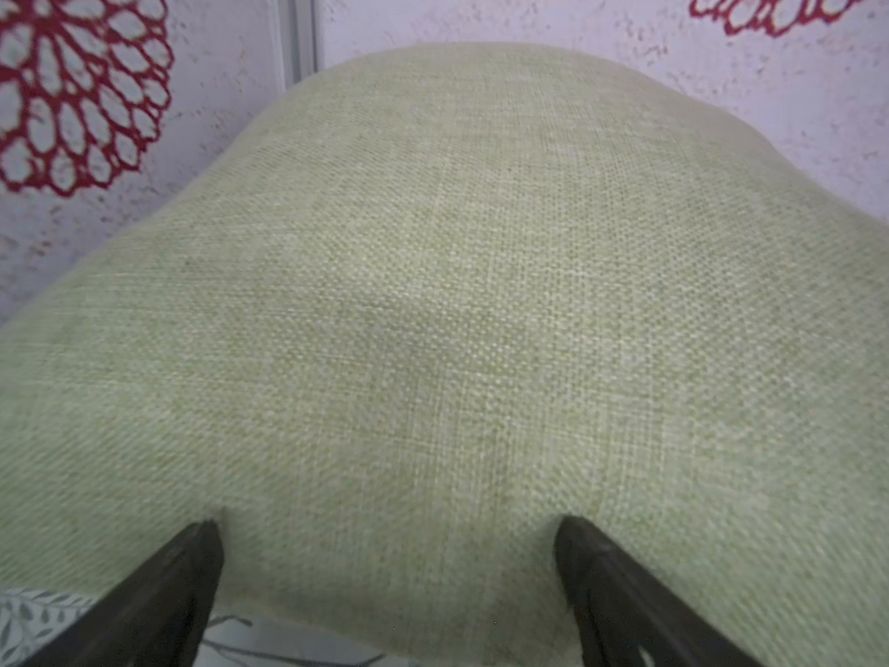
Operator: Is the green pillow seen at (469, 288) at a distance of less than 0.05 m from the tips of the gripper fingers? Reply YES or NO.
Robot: NO.
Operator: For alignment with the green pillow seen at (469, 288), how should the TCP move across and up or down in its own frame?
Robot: Right 0.020 m, up 0.049 m.
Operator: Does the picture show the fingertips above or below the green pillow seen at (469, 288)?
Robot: Below.
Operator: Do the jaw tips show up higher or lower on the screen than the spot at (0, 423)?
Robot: Lower.
